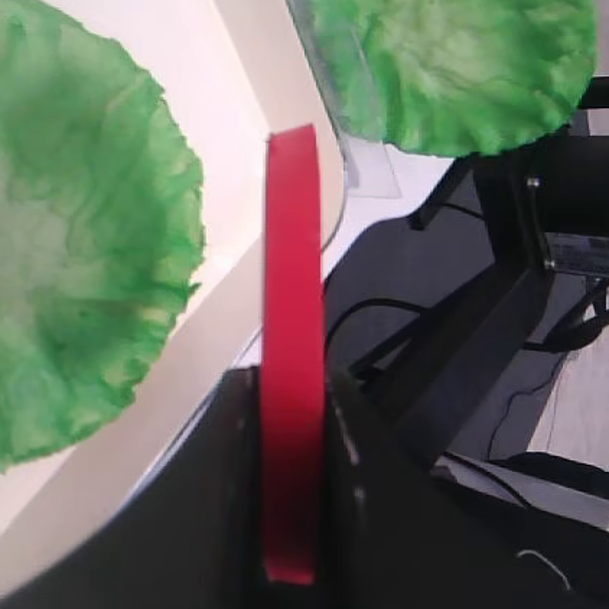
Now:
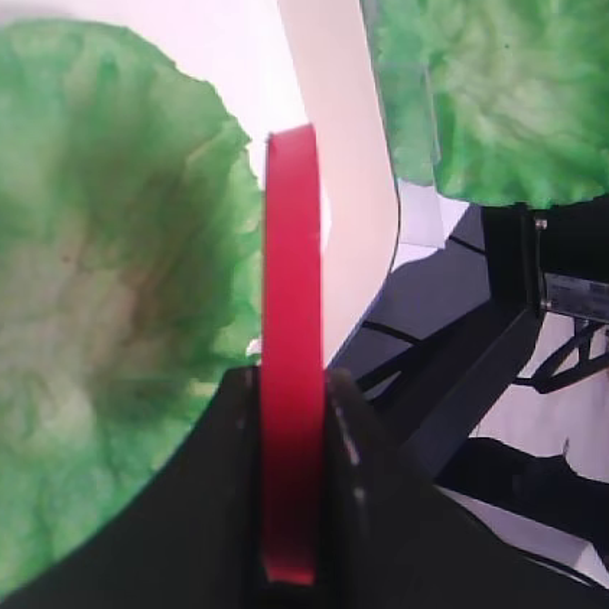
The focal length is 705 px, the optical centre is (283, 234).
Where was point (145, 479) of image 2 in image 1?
[96, 387]
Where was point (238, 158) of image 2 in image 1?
[158, 107]
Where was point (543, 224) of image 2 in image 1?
[535, 182]
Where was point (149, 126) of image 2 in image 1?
[63, 78]
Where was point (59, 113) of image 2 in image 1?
out of view
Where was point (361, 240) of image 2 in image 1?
hidden
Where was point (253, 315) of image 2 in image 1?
[189, 247]
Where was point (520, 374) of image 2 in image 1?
[532, 335]
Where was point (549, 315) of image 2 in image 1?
[558, 275]
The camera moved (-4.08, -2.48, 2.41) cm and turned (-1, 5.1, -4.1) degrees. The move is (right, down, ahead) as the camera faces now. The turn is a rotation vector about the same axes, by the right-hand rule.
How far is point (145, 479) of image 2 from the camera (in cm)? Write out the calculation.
Match in image 1: (96, 387)
Lens distortion: small
Corrected for the turn = (96, 387) rotated by (1, -5.1, 4.1) degrees = (17, 362)
Shift in x = 17 − 145 = -128 px
Pixels from centre = 17 − 283 = -266 px
Depth = (focal length × move right − pixels from centre × move ahead) ÷ shift = (705 × (-4.08) − (-266) × 2.41) ÷ (-128) = (-2876.4 − (-641.06)) ÷ (-128) = -2235.34 ÷ (-128) = 17.5 cm
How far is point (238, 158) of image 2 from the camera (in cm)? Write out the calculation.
Match in image 1: (158, 107)
Lens distortion: small
Corrected for the turn = (158, 107) rotated by (1, -5.1, 4.1) degrees = (102, 81)
Shift in x = 102 − 238 = -136 px
Pixels from centre = 102 − 283 = -181 px
Depth = (focal length × move right − pixels from centre × move ahead) ÷ shift = (705 × (-4.08) − (-181) × 2.41) ÷ (-136) = (-2876.4 − (-436.21)) ÷ (-136) = -2440.19 ÷ (-136) = 17.9 cm
